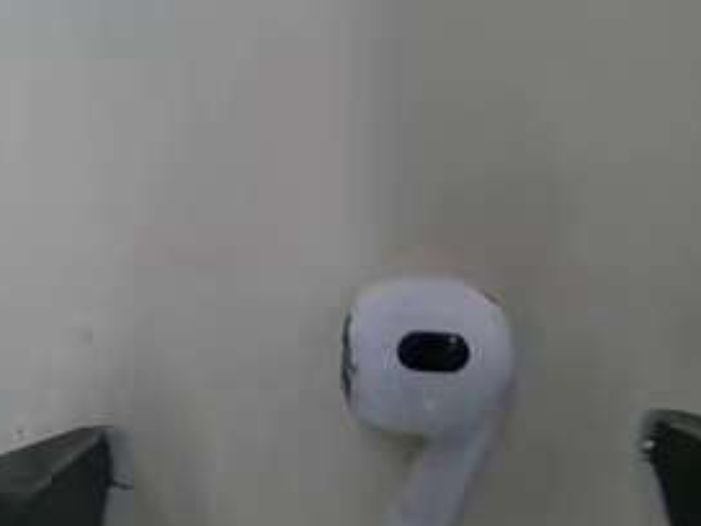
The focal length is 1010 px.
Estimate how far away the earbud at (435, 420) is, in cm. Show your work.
Physical span ≈ 1.4 cm
Edges: (359, 420), (501, 420)
Span in the image = 501 - 359 = 142 px
Distance from the camera = focal length * physical span / span in the image = 1010 * 1.4 / 142 = 10.0 cm
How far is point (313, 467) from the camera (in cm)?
10.3
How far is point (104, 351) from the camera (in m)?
0.101
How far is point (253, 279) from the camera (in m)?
0.098
